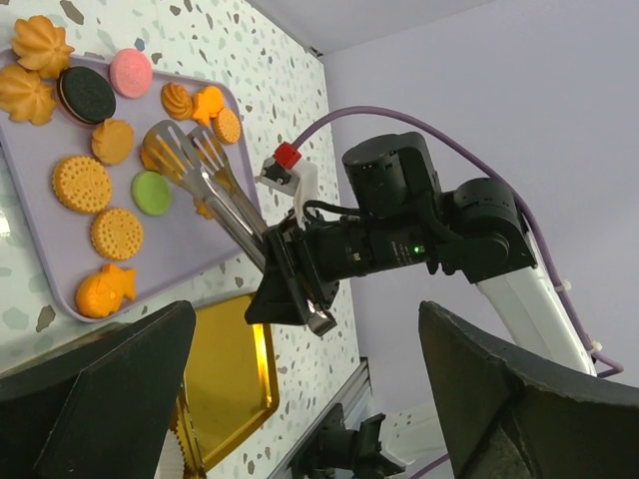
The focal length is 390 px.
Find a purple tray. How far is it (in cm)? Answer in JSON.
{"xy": [185, 244], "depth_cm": 43.3}
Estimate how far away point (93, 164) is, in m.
0.329
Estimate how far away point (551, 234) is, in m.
0.769
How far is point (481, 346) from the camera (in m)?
0.096
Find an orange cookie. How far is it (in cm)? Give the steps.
Location: (83, 189)
Endpoints: (82, 156), (82, 212)
Span in the image = 212 - 156 = 56 px
Actual span ≈ 4.7 cm
Distance = focal length × actual span / span in the image = 390 × 4.7 / 56 = 32.7 cm
